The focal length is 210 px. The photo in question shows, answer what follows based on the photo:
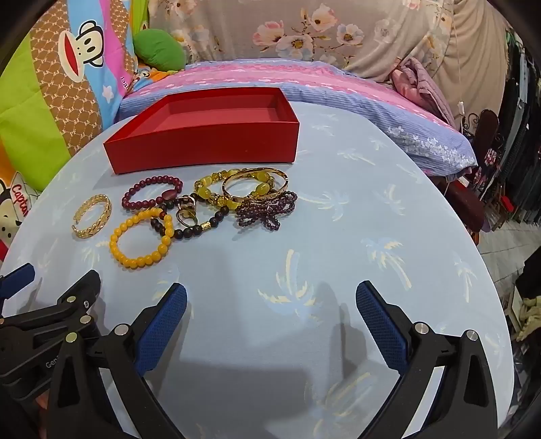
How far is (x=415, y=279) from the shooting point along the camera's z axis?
0.140 meters

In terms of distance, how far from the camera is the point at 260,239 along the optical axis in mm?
163

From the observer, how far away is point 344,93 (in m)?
0.491

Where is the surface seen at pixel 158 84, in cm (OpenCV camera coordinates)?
(-40.6, -51.0, 53.8)

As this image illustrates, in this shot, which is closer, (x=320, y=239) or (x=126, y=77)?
(x=320, y=239)

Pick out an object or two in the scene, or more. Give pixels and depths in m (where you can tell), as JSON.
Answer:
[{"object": "light blue palm-print cloth", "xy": [372, 220], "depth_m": 0.182}, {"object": "black bead bracelet", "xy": [194, 229]}, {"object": "empty red box", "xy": [203, 145], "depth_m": 0.207}, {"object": "yellow bead bracelet", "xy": [140, 238]}, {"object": "thin gold bangle", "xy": [257, 184]}, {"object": "gold leaf cuff", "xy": [92, 216], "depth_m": 0.171}]

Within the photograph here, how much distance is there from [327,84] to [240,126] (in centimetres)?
56.2

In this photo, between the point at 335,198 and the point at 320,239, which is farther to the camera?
the point at 335,198

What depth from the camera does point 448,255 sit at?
155mm

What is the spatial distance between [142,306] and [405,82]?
4.459 ft

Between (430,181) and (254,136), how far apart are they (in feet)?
0.867

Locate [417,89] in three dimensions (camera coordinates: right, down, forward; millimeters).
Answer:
(709, -666, 663)

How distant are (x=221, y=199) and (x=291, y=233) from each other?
66 mm

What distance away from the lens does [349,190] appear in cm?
21.0

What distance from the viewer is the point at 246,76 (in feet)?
1.837

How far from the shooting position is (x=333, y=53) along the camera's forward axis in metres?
0.897

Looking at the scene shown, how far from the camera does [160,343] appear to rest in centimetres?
7.5
